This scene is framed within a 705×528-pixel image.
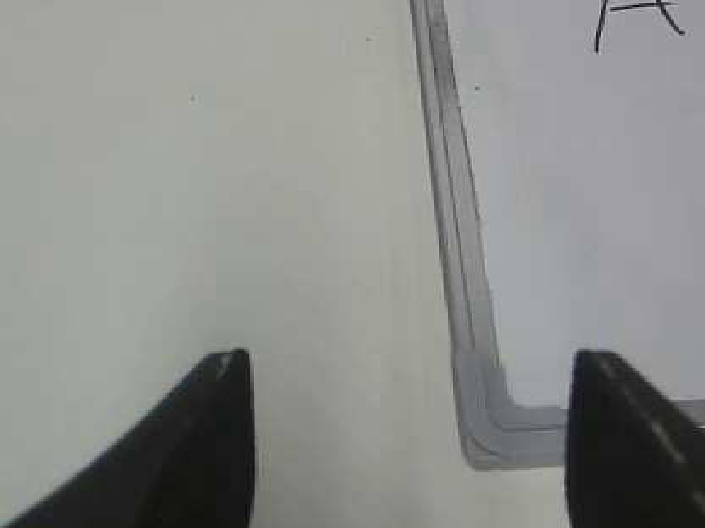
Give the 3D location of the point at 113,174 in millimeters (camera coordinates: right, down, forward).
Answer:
(-127, -48, 450)

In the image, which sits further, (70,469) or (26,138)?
(26,138)

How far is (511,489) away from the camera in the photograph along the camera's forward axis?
338 mm

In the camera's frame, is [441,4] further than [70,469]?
Yes

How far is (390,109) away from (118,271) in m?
0.17

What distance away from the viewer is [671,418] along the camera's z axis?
0.10 m

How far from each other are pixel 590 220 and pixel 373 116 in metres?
0.13

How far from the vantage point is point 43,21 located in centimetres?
52.6

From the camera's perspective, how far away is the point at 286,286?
0.40 meters

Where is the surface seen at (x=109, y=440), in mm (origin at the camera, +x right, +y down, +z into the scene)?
(-102, 73, 366)

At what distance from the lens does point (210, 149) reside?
17.84 inches

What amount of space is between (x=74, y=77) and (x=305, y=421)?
0.26 metres

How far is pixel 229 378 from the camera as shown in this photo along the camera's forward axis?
10.8 centimetres

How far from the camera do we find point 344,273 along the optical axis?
401 millimetres

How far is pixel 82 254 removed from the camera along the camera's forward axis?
42.2 centimetres

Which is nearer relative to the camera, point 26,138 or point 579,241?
point 579,241

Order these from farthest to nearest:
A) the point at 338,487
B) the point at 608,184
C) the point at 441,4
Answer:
the point at 441,4
the point at 608,184
the point at 338,487

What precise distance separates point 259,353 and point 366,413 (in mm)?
57

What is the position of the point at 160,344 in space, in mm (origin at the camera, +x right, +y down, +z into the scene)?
(-87, 36, 390)

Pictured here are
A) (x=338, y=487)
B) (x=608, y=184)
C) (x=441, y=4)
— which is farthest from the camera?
(x=441, y=4)

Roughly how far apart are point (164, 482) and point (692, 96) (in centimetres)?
41.8

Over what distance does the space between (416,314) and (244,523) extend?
0.27 m

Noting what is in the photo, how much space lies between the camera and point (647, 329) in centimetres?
36.7
